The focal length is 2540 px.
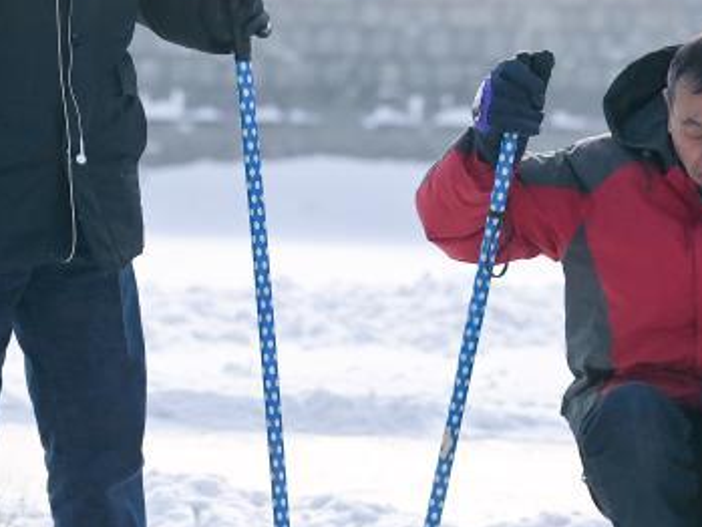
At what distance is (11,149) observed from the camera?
403 cm

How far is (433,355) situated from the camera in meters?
9.53

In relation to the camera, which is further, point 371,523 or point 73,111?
point 371,523

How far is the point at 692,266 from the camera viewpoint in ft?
13.2

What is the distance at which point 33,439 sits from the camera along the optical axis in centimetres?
739

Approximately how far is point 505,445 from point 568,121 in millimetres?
14863

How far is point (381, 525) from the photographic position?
5.72 meters

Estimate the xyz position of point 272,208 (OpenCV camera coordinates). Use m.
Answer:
(-0.64, -0.45, 20.66)

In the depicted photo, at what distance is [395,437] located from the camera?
766cm

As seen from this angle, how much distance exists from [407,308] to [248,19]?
6.32m

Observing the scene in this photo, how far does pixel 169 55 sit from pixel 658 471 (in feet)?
63.9

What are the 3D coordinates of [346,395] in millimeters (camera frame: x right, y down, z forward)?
(-12, 416, 8054)

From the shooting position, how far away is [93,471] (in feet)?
13.6

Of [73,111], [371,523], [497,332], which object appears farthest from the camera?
[497,332]

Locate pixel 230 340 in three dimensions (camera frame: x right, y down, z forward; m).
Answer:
(-0.46, 0.29, 9.66)

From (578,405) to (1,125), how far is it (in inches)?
40.2

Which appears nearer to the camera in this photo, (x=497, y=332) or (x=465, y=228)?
(x=465, y=228)

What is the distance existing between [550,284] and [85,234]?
725cm

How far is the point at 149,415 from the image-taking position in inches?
315

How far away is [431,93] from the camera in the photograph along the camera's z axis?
23186 mm

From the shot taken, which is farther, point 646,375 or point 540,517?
point 540,517

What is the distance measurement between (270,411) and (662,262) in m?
0.69

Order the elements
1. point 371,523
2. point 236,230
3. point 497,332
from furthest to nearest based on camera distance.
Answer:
point 236,230 > point 497,332 > point 371,523
